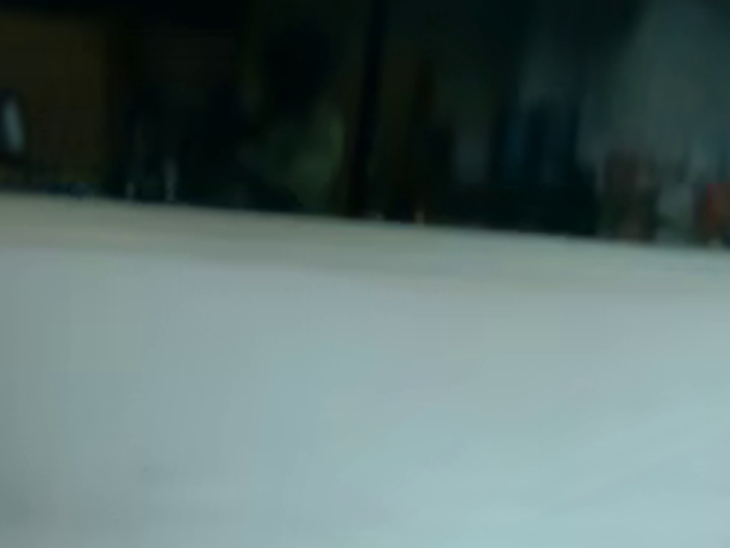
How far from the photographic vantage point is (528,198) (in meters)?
0.772

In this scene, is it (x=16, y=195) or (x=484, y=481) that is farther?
(x=484, y=481)

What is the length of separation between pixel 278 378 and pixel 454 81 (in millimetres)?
280

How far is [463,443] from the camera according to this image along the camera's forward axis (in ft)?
2.739

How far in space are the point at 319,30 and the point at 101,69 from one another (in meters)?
0.161

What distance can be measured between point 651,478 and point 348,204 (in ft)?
1.251

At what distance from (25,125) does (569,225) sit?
428 millimetres

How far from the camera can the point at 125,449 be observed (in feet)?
2.611

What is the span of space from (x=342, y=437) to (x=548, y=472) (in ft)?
0.623

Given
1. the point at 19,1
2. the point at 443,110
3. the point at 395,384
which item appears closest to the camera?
the point at 19,1

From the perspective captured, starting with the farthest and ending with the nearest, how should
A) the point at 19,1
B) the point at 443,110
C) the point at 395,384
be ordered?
1. the point at 395,384
2. the point at 443,110
3. the point at 19,1

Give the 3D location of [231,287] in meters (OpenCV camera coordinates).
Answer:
(-0.110, 0.012, 0.781)

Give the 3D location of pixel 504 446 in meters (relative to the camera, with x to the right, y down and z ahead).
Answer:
(0.123, 0.153, 0.841)

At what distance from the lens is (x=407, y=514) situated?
0.841m

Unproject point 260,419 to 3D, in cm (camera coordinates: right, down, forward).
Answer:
(-8.9, 12.5, 80.6)

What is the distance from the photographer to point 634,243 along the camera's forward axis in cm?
82.3

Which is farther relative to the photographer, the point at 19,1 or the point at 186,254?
the point at 186,254

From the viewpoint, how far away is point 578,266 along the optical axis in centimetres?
81.8

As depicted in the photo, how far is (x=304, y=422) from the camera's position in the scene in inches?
31.97

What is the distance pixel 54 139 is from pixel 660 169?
0.472 meters

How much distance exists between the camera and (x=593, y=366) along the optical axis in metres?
0.837

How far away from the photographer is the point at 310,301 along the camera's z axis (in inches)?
31.20

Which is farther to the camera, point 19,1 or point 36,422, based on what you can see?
point 36,422
